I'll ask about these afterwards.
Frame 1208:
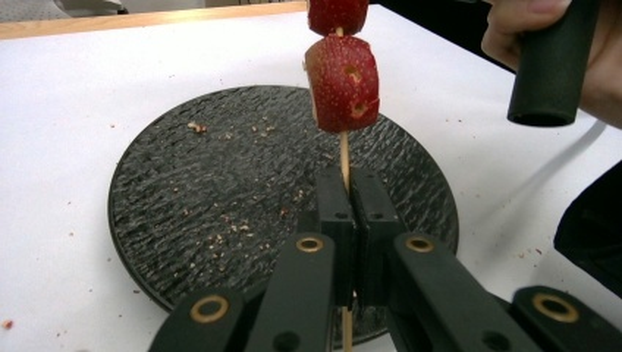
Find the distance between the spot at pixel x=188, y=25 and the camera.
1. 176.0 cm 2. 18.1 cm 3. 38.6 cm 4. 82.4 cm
3
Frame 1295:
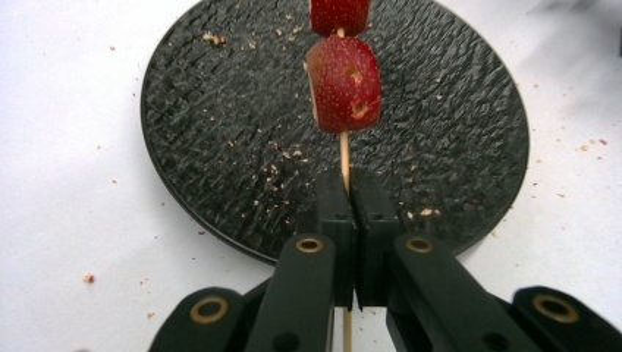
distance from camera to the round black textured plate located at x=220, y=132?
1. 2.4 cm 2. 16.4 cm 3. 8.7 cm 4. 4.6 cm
2
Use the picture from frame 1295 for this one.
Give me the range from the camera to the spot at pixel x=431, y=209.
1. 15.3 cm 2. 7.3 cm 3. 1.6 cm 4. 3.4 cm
1
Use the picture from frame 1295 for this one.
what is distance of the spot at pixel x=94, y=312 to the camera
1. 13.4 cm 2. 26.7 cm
1
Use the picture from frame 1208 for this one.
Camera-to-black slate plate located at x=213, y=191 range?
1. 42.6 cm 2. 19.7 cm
2
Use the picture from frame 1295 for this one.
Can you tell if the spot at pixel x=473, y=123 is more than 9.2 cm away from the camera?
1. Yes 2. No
1
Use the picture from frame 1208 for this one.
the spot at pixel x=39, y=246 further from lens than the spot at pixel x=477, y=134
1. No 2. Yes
1
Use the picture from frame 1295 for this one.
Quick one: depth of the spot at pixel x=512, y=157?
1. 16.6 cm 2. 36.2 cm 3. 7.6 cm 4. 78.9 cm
1
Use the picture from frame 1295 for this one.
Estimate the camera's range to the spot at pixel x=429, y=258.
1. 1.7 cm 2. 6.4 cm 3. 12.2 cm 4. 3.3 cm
2
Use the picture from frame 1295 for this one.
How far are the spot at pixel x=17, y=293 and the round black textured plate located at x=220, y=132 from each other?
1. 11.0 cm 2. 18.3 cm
1
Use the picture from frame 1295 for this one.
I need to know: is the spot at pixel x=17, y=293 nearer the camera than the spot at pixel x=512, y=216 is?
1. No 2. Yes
2
